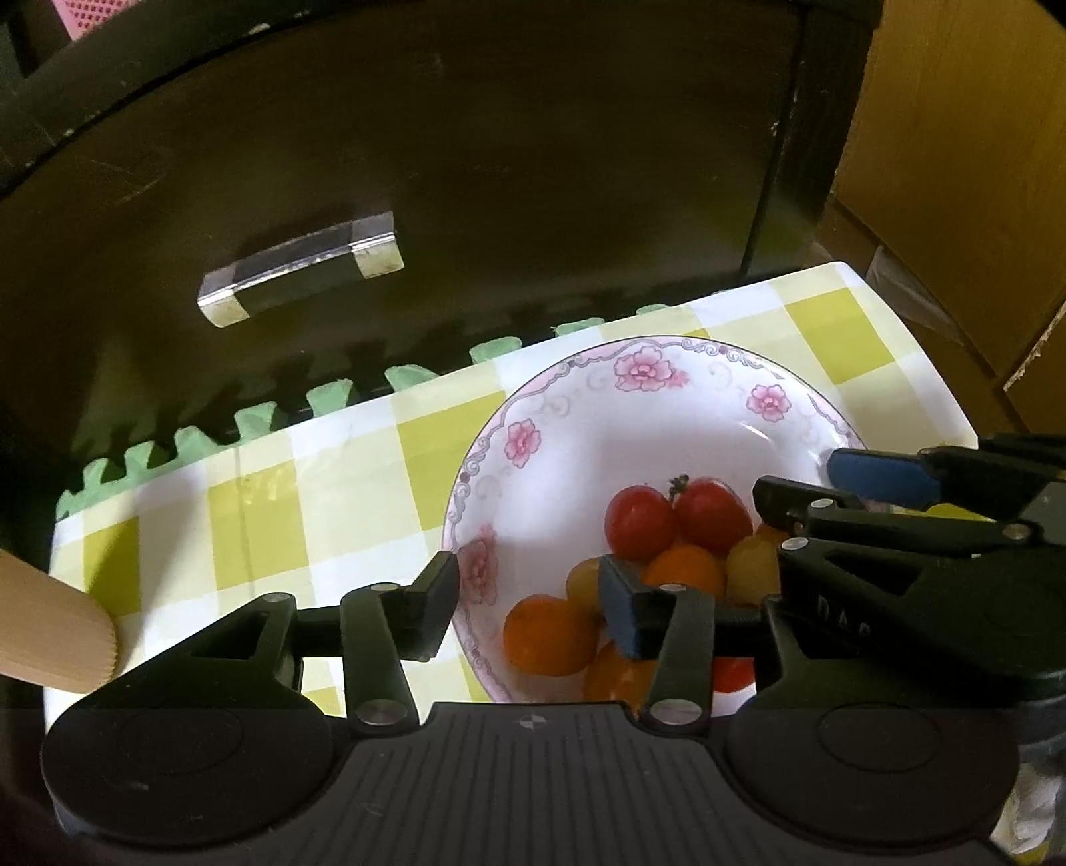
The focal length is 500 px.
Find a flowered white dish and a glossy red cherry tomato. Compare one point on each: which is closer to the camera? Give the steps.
Flowered white dish: pixel (645, 410), depth ≈ 21.8 cm
Glossy red cherry tomato: pixel (638, 524), depth ≈ 18.0 cm
Compare the depths: 18.0 < 21.8
Closer: glossy red cherry tomato
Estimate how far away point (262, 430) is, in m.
0.240
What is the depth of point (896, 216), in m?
0.536
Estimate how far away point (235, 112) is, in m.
0.122
